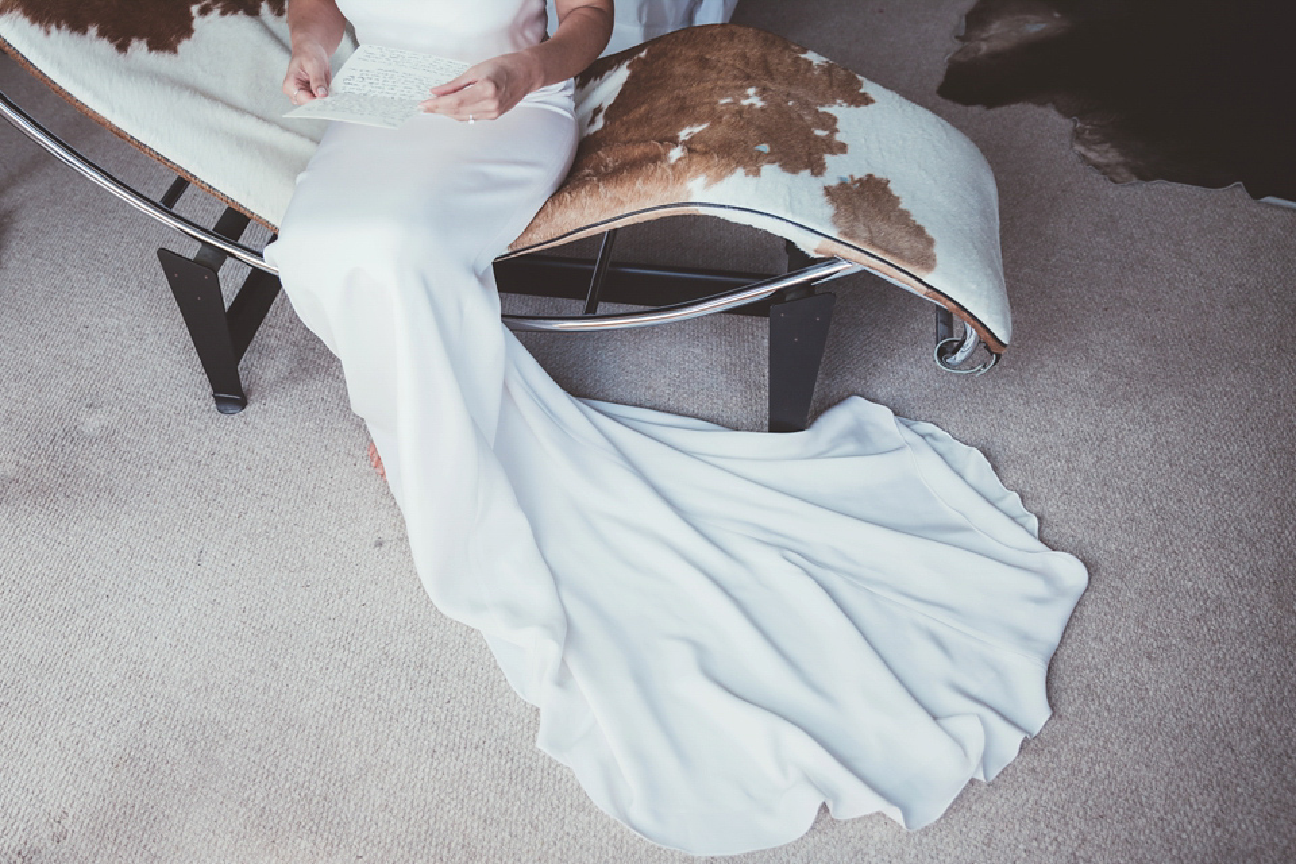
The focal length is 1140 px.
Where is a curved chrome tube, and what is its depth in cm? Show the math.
Position in the image: (682, 307)
Opposite edges: (512, 328), (857, 266)
Size in the image = sqrt((857 - 512)^2 + (328 - 266)^2) = 351 px
Physical size ≈ 43.8 cm
Depth = focal length * physical size / size in the image = 1140 * 43.8 / 351 = 142.3 cm
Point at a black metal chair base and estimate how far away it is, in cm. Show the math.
Position in the image: (515, 277)
Opposite edges: (174, 293), (828, 320)
Size in the image = sqrt((828 - 174)^2 + (320 - 293)^2) = 655 px
Physical size ≈ 87.7 cm
Depth = focal length * physical size / size in the image = 1140 * 87.7 / 655 = 152.6 cm
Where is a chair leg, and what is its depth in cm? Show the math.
Position in the image: (207, 327)
Opposite edges: (169, 250), (238, 412)
Size in the image = sqrt((238 - 169)^2 + (412 - 250)^2) = 176 px
Physical size ≈ 23.1 cm
Depth = focal length * physical size / size in the image = 1140 * 23.1 / 176 = 149.6 cm
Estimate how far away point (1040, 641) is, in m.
1.355
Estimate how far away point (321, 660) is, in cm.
136.1
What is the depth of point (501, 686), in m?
1.339
